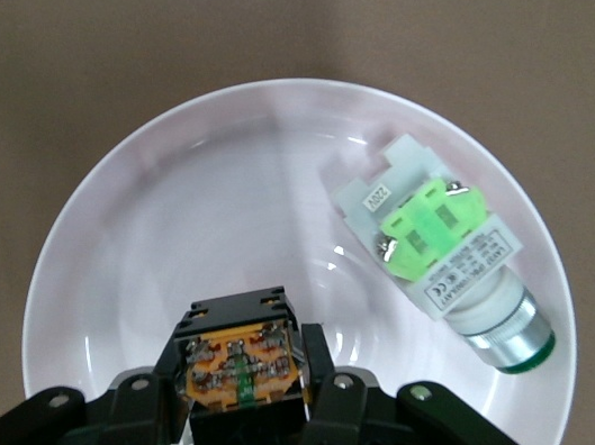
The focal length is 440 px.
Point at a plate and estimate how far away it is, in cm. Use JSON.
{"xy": [209, 205], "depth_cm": 15.7}
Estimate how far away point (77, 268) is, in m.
0.151
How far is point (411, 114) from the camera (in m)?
0.142
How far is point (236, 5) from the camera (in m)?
0.157
